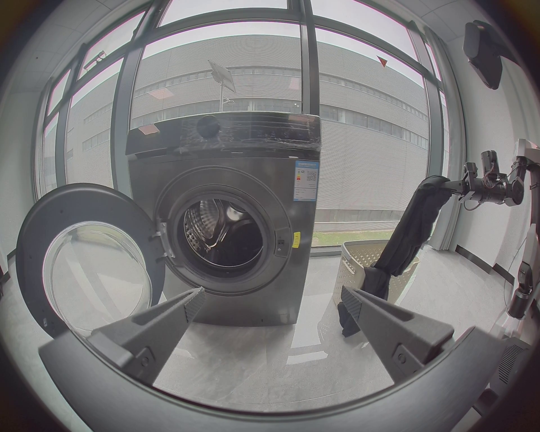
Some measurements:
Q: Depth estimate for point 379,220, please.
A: The camera is 116.6 centimeters from point 379,220.
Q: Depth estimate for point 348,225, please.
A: The camera is 115.6 centimeters from point 348,225.
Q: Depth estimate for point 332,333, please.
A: The camera is 53.6 centimeters from point 332,333.
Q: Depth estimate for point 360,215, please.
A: The camera is 113.5 centimeters from point 360,215.
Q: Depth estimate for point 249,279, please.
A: The camera is 48.7 centimeters from point 249,279.
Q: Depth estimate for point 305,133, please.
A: The camera is 34.1 centimeters from point 305,133.
